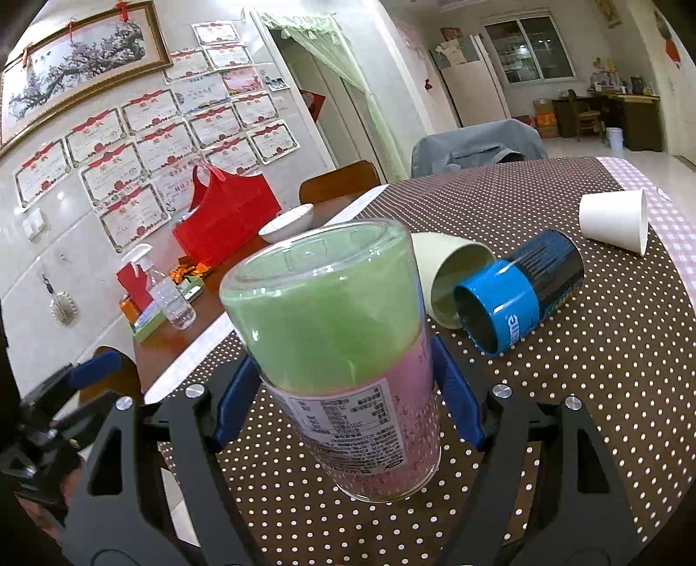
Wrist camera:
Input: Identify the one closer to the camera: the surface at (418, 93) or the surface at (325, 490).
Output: The nearer to the camera, of the surface at (418, 93) and the surface at (325, 490), is the surface at (325, 490).
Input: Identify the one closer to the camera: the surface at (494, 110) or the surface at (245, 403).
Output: The nearer to the camera, of the surface at (494, 110) and the surface at (245, 403), is the surface at (245, 403).
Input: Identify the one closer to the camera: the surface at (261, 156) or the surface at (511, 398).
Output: The nearer to the camera, of the surface at (261, 156) and the surface at (511, 398), is the surface at (511, 398).
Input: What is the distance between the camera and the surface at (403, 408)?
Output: From where the picture was taken, the surface at (403, 408) is about 8.5 cm away.
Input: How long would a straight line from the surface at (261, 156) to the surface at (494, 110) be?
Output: The estimated distance from the surface at (494, 110) to the surface at (261, 156) is 326.7 cm.
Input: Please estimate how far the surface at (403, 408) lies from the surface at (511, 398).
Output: In the real scene, the surface at (403, 408) and the surface at (511, 398) are separated by 3.8 cm, point to point.
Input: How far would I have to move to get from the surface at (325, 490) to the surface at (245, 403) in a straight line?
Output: Straight-line distance, the surface at (325, 490) to the surface at (245, 403): 12.6 cm.
